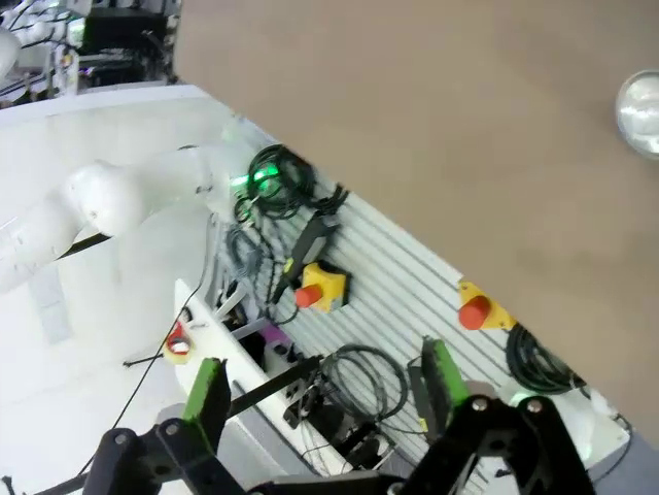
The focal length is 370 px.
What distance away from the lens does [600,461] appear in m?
0.410

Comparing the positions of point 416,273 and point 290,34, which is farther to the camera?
point 416,273

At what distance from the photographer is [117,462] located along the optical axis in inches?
3.28

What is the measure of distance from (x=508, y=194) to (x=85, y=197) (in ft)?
2.064

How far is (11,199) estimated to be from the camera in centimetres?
116.4

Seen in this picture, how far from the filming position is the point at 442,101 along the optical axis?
35.8cm

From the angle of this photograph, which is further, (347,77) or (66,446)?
(66,446)

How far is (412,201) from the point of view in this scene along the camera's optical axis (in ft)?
1.385

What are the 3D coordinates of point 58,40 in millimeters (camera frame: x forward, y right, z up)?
(1741, -1850, 1477)

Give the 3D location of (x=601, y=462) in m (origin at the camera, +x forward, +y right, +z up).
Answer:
(0.410, 0.446, -0.335)

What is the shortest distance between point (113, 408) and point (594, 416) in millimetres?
2604

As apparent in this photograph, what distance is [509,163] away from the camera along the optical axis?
0.330 m

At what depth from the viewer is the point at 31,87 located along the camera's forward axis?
2.607 meters

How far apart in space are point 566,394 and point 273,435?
2.314ft

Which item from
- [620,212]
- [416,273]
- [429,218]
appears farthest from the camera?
[416,273]

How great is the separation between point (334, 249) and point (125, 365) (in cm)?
226.6

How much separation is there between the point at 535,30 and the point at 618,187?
0.165m

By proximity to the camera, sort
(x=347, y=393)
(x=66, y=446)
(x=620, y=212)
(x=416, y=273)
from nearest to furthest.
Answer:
(x=620, y=212) < (x=416, y=273) < (x=347, y=393) < (x=66, y=446)

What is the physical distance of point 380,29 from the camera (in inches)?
14.74

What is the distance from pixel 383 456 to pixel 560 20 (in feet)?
2.838

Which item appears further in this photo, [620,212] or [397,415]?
[397,415]

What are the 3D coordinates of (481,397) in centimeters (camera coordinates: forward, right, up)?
(10.8, 5.1, -4.7)

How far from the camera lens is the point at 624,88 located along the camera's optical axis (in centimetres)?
22.2
